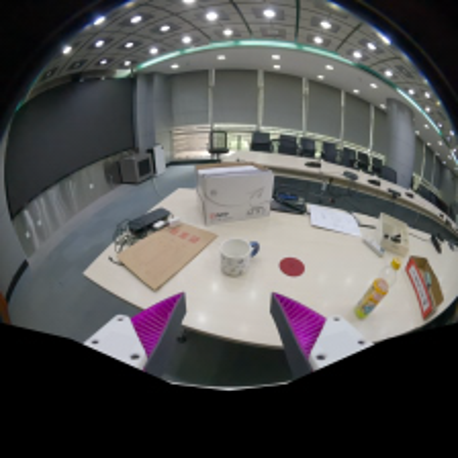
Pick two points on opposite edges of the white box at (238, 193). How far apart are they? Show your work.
Real size ~ 31.6 cm
Endpoints: (199, 197), (271, 190)
Apparent size = sqrt((271 - 199)**2 + (197 - 190)**2) = 72 px
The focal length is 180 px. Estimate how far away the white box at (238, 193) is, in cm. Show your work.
Distance = focal length * real size / apparent size = 180 * 31.6 / 72 = 79.0 cm
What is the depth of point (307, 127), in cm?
439.2
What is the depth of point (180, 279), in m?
0.526
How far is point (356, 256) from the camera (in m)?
0.596
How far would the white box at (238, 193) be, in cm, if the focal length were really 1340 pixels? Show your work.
Distance = focal length * real size / apparent size = 1340 * 31.6 / 72 = 588.1 cm
